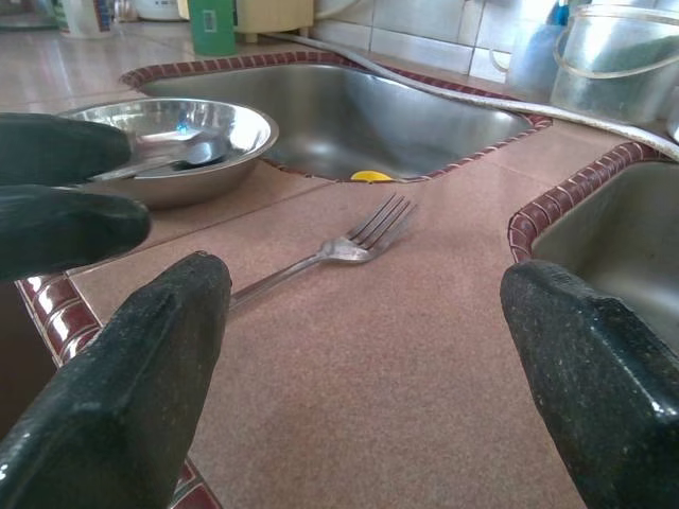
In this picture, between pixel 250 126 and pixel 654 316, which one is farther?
pixel 654 316

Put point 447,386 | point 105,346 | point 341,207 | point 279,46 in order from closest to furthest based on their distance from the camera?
point 105,346 → point 447,386 → point 341,207 → point 279,46

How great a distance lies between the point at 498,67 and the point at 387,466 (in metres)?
0.572

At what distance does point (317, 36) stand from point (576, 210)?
2.062 ft

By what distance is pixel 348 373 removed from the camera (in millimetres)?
154

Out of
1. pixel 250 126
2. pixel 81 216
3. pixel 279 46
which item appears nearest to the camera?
pixel 81 216

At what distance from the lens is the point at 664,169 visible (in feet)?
1.273

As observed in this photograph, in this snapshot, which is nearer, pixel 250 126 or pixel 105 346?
pixel 105 346

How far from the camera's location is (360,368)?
0.156 metres

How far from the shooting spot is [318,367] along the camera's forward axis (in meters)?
0.155

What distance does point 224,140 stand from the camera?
0.308 m

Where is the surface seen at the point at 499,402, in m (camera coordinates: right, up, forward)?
(0.055, -0.053, 0.146)

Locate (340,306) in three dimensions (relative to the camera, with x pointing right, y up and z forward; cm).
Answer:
(0.1, -2.5, 18.3)

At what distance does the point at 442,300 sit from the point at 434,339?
2.5cm

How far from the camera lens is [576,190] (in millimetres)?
306

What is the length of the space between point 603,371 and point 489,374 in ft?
0.317

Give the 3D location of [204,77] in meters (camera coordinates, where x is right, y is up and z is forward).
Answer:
(-0.178, 0.227, 0.567)

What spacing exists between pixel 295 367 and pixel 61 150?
0.125 m

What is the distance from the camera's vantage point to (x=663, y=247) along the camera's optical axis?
0.415 meters

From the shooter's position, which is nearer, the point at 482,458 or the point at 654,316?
the point at 482,458

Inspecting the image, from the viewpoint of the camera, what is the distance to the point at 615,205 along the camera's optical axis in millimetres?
393

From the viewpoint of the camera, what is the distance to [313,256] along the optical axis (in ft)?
0.688

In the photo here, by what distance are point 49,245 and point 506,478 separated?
150 mm
